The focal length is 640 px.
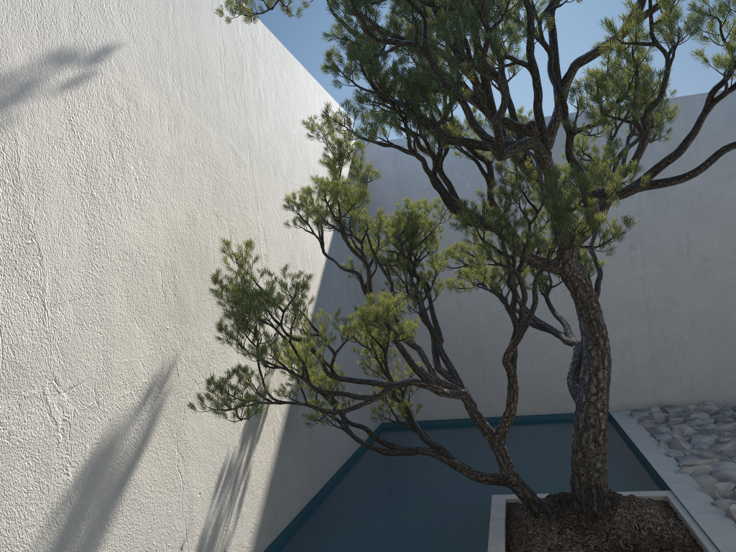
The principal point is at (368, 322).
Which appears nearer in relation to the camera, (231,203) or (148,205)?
(148,205)

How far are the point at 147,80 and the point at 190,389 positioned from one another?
1270 mm

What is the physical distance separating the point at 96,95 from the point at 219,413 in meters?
1.19

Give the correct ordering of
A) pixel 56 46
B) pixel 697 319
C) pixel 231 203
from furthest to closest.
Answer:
pixel 697 319 → pixel 231 203 → pixel 56 46

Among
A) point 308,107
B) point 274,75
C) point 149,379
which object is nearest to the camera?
point 149,379

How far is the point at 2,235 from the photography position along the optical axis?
5.73 feet

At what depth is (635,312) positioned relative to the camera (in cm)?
578

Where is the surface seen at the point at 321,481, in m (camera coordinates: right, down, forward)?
(-0.31, 1.08, 4.30)

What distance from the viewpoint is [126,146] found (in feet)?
7.76

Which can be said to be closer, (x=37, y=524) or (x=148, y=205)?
(x=37, y=524)

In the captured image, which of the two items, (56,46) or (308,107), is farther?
(308,107)

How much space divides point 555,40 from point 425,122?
0.74m

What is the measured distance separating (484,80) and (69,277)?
5.90 ft

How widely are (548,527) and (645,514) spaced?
0.48 meters

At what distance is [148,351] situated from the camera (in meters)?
2.40

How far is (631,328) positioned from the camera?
5.79m

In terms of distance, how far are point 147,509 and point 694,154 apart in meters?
5.38

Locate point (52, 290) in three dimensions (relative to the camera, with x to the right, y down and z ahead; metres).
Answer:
(-0.95, -0.10, 1.92)

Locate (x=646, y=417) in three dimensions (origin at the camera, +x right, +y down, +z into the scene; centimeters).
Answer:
(236, 81, 539)

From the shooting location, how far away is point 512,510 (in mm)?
3565

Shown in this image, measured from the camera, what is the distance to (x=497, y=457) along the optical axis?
10.4 feet

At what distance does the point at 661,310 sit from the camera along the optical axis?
573cm

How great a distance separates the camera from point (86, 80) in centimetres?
217
